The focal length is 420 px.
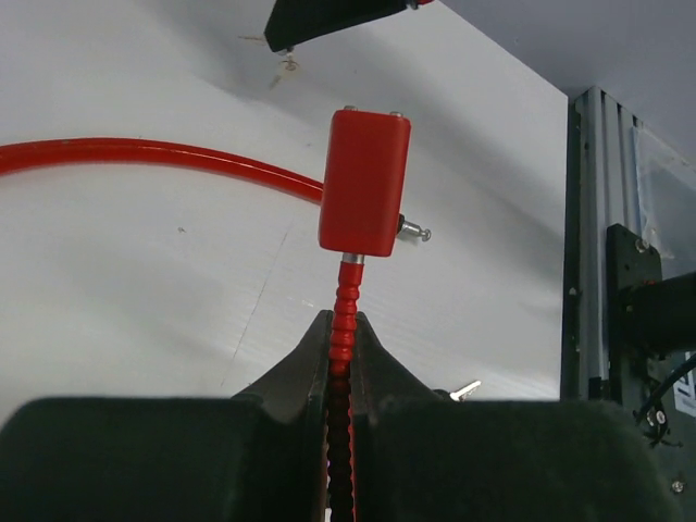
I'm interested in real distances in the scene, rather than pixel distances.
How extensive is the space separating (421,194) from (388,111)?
77mm

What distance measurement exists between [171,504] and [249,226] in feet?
0.773

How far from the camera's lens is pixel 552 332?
1.120ft

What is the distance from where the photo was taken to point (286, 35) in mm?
239

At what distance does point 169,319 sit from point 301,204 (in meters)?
0.109

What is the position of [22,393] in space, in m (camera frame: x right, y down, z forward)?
(-0.143, 0.055, 0.182)

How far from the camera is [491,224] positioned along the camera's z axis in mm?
352

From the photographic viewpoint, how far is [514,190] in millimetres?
383

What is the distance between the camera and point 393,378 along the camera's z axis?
0.087m

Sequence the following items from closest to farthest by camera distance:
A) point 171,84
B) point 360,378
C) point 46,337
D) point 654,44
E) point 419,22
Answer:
point 360,378, point 46,337, point 171,84, point 419,22, point 654,44

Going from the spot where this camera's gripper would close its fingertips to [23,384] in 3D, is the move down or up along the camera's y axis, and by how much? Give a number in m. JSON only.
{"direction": "down", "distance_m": 0.033}

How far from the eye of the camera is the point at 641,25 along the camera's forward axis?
1.520 feet

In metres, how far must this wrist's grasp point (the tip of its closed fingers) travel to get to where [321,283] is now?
0.116

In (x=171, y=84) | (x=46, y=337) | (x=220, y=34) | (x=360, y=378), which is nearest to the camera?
(x=360, y=378)

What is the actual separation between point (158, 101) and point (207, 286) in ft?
0.402

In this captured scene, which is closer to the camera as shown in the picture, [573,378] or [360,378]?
[360,378]

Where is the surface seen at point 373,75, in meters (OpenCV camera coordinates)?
(0.019, -0.161, 0.353)

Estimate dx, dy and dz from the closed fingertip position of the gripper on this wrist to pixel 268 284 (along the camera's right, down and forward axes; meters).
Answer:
(-0.044, -0.009, 0.099)

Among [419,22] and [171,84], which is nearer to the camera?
[171,84]

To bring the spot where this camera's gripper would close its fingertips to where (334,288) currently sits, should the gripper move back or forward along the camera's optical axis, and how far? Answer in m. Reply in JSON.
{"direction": "forward", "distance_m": 0.117}

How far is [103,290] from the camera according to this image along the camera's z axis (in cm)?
21.0

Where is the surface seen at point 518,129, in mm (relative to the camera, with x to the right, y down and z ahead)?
(167, -137, 419)

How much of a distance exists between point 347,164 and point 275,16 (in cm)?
19.1

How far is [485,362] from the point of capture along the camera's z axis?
0.299 m

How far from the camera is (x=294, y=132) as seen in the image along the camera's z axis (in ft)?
0.972

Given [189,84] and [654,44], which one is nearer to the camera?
[189,84]

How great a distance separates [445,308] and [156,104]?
23.1cm
